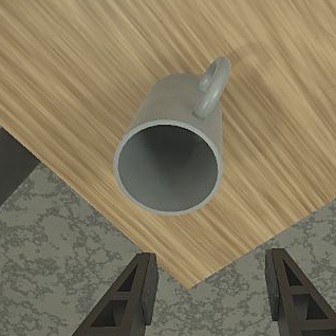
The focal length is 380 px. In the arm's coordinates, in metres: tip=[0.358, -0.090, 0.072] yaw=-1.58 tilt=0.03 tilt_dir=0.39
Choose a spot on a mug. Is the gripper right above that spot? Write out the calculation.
Mug: pixel (172, 152)
Where the gripper would land: (214, 146)
Offset right in the picture ≈ -0.040 m
Offset up in the picture ≈ -0.046 m
Picture right, in the arm's axes = (cos(yaw), sin(yaw)) = (cos(-1.58), sin(-1.58)) = (-0.009, -1.000)
Picture up, in the arm's axes = (-sin(yaw), cos(yaw)) = (1.000, -0.009)
Move = offset right × picture right + offset up × picture up = -0.040 × (-0.009, -1.000) + (-0.046) × (1.000, -0.009) = (-0.046, 0.040) m
Goal = tip + move = (0.358, -0.090) + (-0.046, 0.040) = (0.312, -0.050) m
Length of the move = √((-0.046)² + 0.040²) = 0.061 m
Lined up (within 0.02 m)? 0.061 ≥ 0.02, so no
